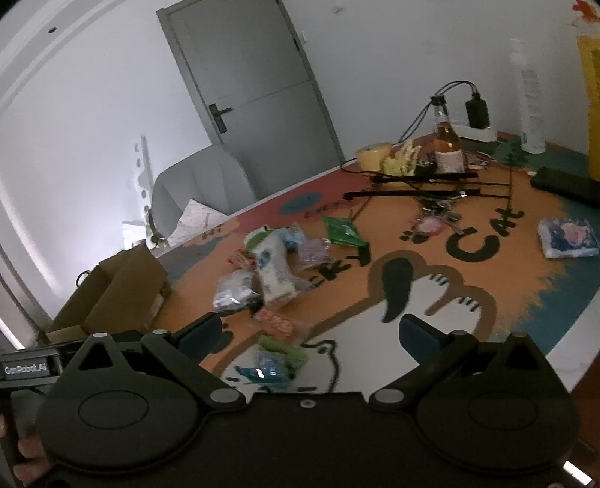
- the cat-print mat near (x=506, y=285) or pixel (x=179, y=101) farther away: Pixel (x=179, y=101).
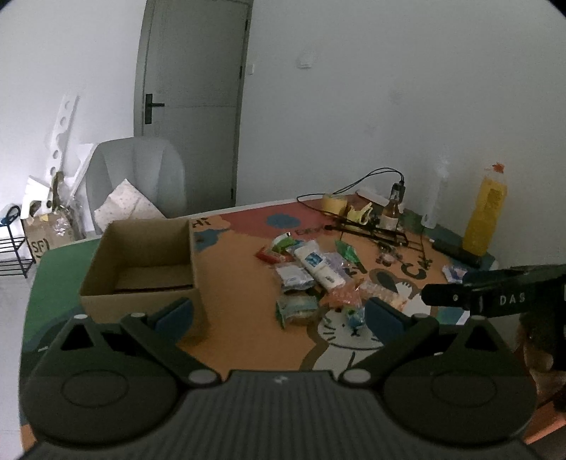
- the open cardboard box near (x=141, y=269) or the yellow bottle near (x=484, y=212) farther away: The yellow bottle.
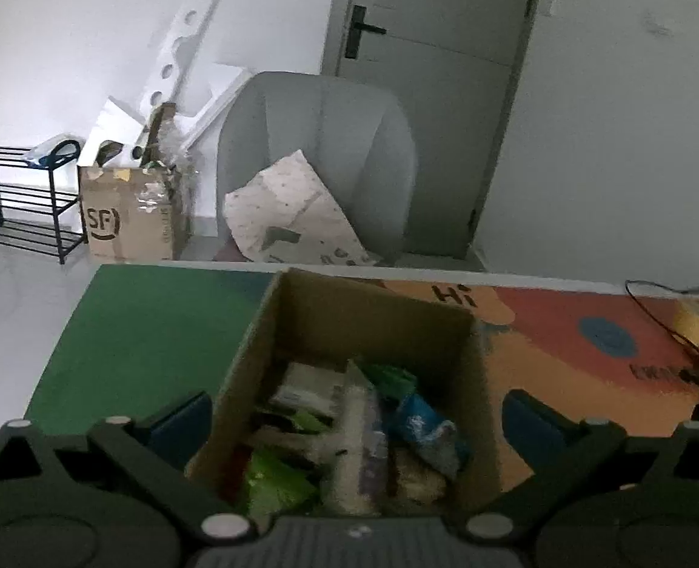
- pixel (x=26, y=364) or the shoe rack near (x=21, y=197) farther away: The shoe rack near (x=21, y=197).
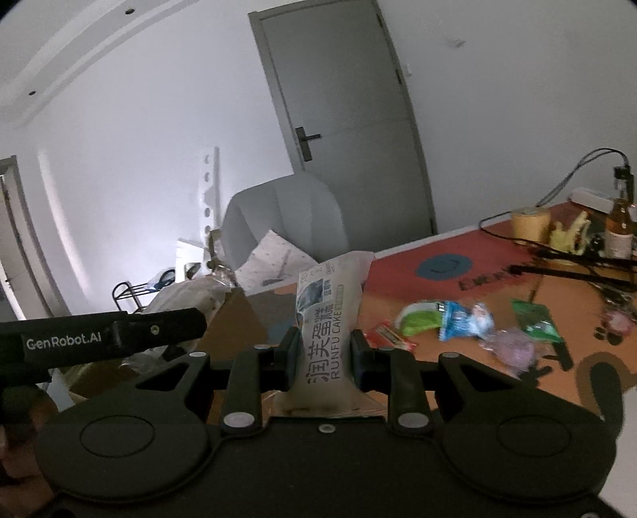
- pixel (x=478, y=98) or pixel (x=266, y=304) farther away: Pixel (x=478, y=98).
